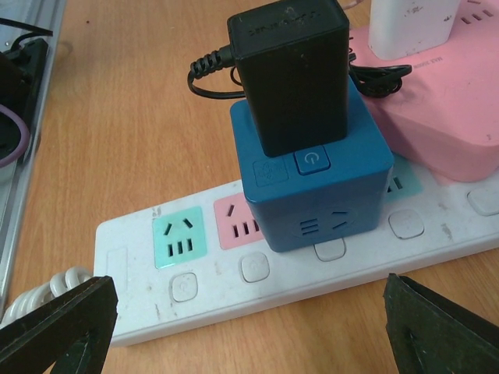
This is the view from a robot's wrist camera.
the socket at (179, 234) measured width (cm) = 3.3
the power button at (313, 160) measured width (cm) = 1.2
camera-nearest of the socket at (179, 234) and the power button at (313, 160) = power button
